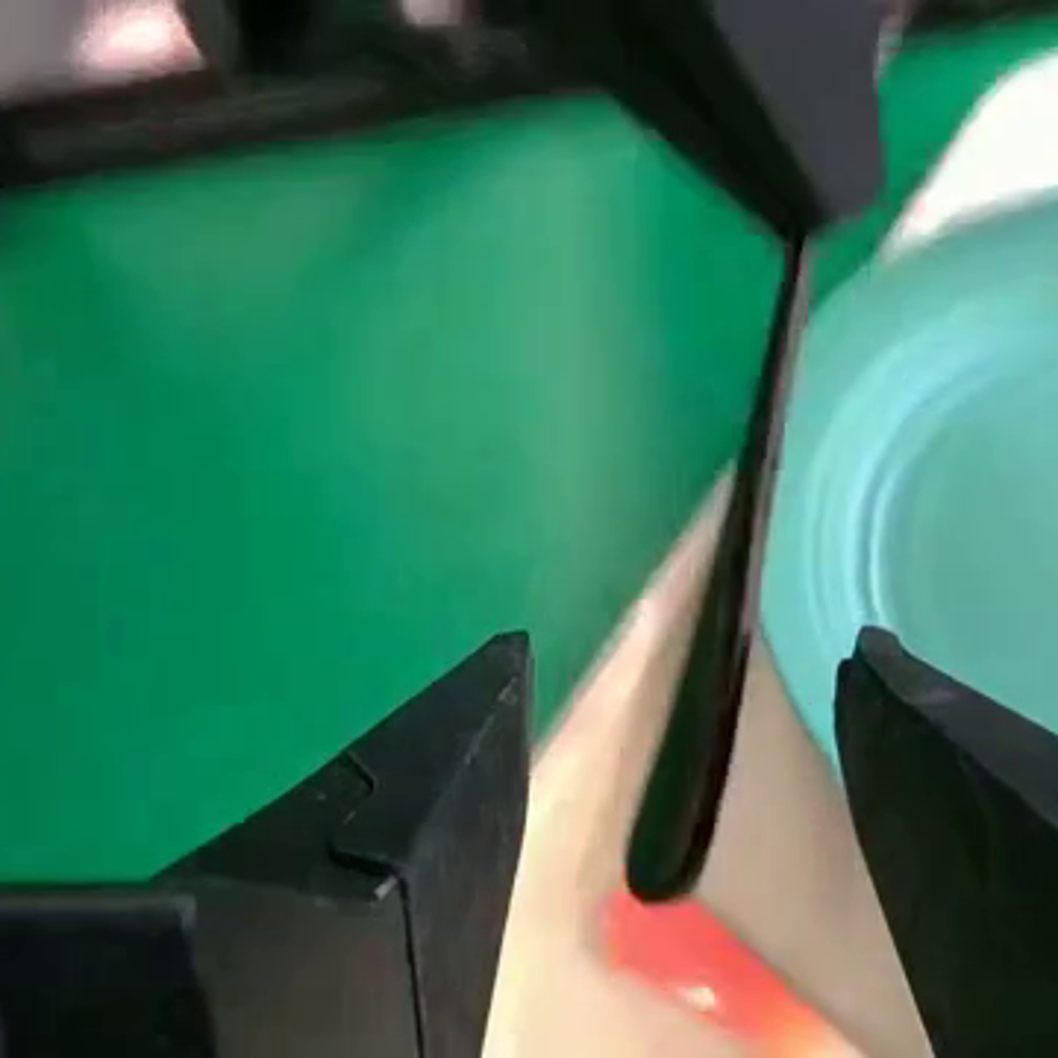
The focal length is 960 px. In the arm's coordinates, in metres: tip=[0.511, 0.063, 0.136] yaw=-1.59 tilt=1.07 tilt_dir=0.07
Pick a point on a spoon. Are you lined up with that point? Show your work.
Spoon: at (715, 633)
Where the gripper would land if it went straight down: (761, 974)
Error right in the picture ≈ -0.004 m
Error up in the picture ≈ 0.079 m
Picture right, in the arm's axes = (cos(yaw), sin(yaw)) = (cos(-1.59), sin(-1.59)) = (-0.019, -1.000)
Picture up, in the arm's axes = (-sin(yaw), cos(yaw)) = (1.000, -0.019)
Move = error right × picture right + error up × picture up = -0.004 × (-0.019, -1.000) + 0.079 × (1.000, -0.019) = (0.079, 0.002) m
Target = tip + move = (0.511, 0.063) + (0.079, 0.002) = (0.590, 0.065) m
Length of the move = √(0.079² + 0.002²) = 0.079 m
Lined up (within 0.02 m)? 0.079 ≥ 0.02, so no
